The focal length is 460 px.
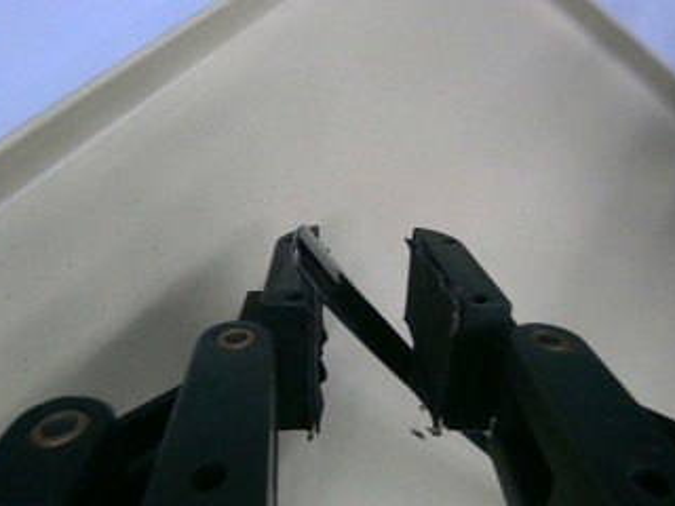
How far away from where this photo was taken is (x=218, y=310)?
0.420 ft

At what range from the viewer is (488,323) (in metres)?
0.07

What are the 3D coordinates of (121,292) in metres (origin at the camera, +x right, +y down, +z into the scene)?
(-0.058, 0.010, 0.121)

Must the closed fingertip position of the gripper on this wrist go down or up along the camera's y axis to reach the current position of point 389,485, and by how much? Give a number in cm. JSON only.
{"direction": "down", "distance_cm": 5.8}

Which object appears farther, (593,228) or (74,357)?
(593,228)

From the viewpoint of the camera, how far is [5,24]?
0.451 feet

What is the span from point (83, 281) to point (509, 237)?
145 millimetres

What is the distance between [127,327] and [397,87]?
0.13m

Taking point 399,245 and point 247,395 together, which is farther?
point 399,245

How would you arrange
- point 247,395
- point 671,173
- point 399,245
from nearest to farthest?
point 247,395, point 399,245, point 671,173

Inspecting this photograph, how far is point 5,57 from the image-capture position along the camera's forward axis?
5.27 inches

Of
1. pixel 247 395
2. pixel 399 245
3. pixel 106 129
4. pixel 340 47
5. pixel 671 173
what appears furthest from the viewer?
pixel 671 173

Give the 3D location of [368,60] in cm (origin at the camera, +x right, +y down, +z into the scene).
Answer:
(1.2, -7.7, 18.2)

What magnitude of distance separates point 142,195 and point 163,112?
30mm

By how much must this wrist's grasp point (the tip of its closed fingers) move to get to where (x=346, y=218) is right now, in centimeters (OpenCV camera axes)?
(-0.3, -1.9, 3.9)

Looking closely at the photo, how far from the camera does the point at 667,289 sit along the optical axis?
0.641ft

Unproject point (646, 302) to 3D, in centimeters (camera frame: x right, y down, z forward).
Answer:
(12.5, 2.0, 18.9)

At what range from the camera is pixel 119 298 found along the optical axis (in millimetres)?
120

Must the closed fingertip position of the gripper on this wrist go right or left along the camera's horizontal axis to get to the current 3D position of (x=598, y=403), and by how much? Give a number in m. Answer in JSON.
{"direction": "right", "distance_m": 0.027}

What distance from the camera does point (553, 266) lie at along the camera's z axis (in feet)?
0.58

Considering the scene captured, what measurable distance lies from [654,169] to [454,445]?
173 mm

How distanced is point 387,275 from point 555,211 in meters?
0.09

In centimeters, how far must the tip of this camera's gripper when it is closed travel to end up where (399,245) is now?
4.7

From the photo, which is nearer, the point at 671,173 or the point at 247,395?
the point at 247,395

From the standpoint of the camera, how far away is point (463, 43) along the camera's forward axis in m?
0.21

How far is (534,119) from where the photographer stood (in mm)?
205

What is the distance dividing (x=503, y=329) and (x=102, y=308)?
98 mm
